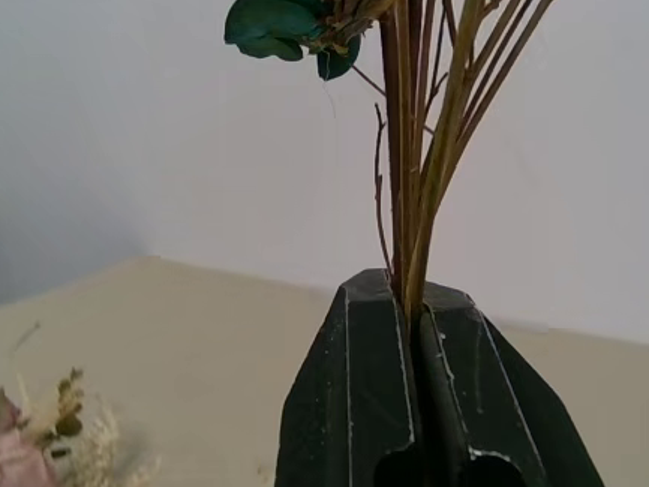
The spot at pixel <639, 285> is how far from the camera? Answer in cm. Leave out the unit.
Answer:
52.6
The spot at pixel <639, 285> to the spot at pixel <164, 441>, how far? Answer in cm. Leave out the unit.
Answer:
42.6
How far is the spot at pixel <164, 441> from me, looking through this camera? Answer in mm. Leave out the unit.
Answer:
437
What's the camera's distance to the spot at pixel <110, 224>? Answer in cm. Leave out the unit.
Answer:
88.7
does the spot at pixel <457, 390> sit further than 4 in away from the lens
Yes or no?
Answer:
No
